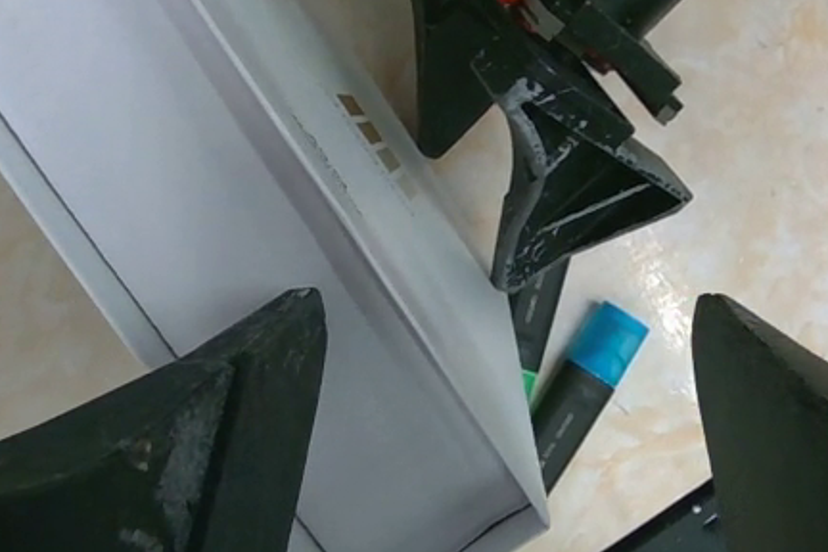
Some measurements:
Q1. If you covered the half of the photo that does show the small blue cap at (x=610, y=342), which half would stay visible, left or right?
A1. left

Q2. Would the white box at (x=204, y=152) be on the right or left hand side of a person facing the camera head-on?
A2. right

